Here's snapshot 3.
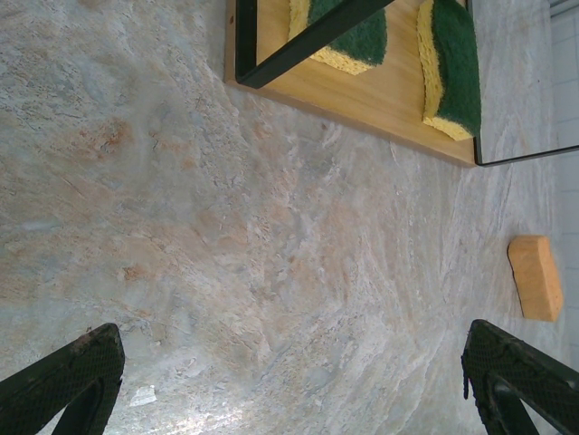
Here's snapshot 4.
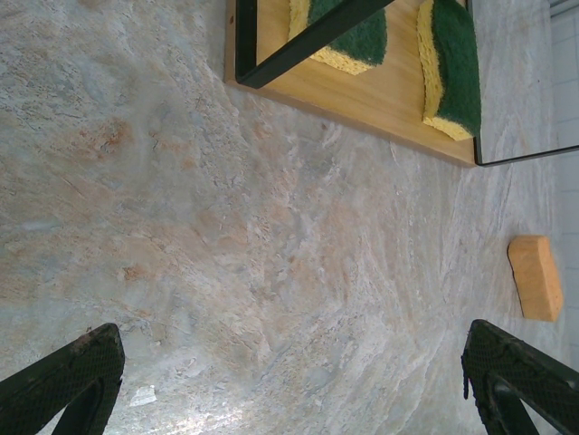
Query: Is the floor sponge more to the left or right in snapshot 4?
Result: right
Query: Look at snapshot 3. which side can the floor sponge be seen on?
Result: right
